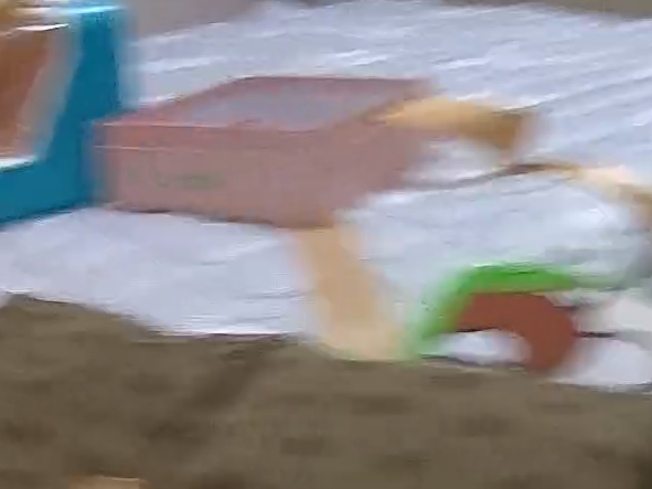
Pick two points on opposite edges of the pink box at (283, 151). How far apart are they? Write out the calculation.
Real size ≈ 24.0 cm
Opposite edges: (101, 149), (418, 154)
Apparent size = √((418 − 101)² + (154 − 149)²) = 317 px
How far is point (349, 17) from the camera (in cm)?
135.2
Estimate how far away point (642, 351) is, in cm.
33.3
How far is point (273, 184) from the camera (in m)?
0.53
